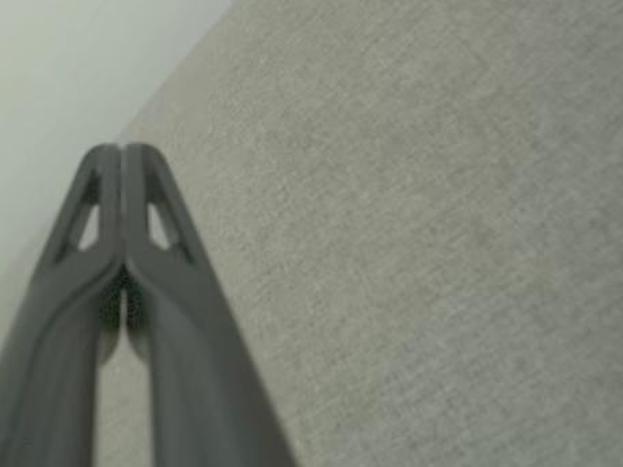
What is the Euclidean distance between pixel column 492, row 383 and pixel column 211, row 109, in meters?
0.224 meters.
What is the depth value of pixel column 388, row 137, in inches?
10.0 inches.
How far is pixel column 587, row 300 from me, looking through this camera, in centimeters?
18.8 centimeters.
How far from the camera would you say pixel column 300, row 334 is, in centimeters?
24.6 centimeters.
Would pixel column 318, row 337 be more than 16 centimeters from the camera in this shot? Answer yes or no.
Yes.
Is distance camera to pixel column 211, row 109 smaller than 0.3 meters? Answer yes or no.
No.
